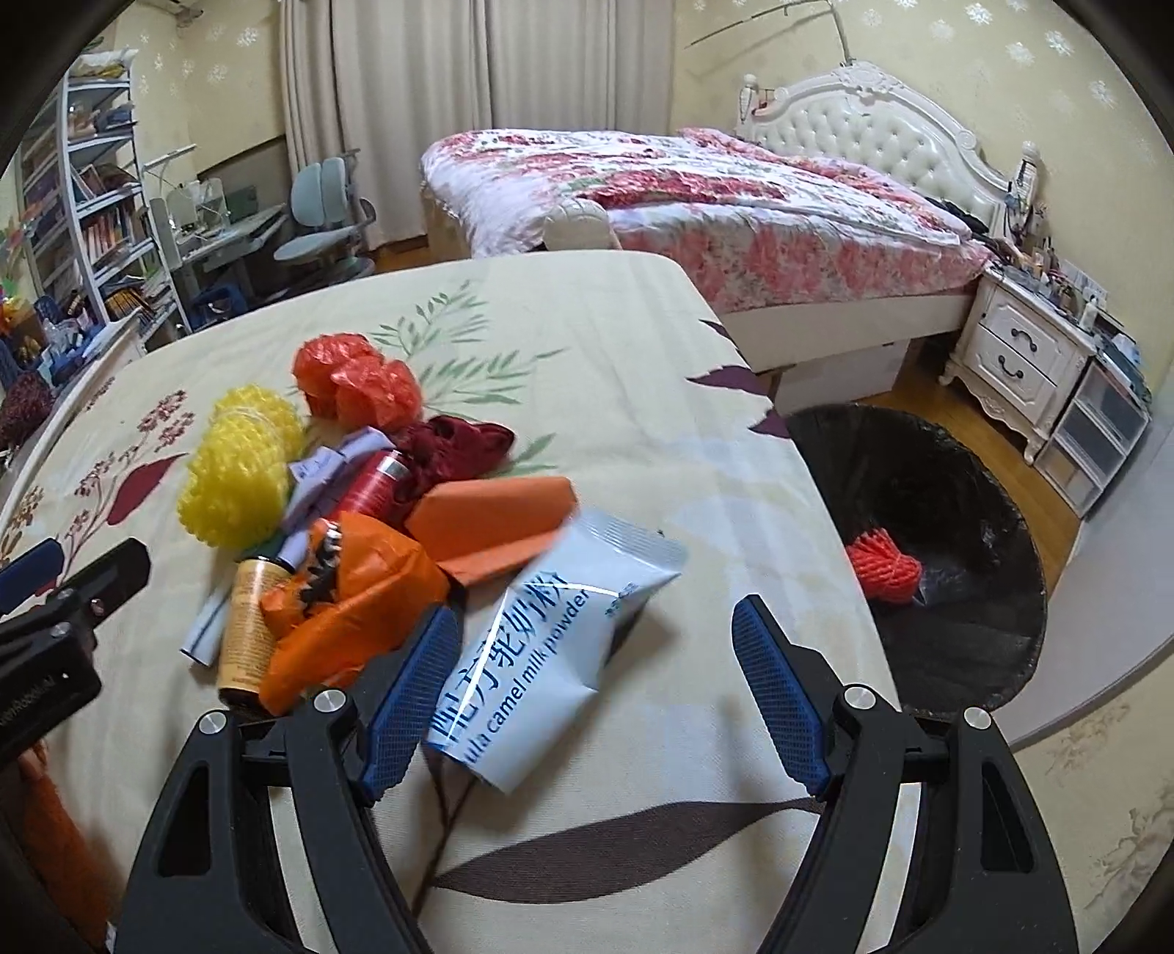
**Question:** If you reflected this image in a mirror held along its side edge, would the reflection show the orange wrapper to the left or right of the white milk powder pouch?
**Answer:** Right

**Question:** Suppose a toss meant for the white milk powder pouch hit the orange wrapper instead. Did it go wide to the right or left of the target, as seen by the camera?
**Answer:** Left

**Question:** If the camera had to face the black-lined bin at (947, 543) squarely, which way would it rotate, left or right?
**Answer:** Right

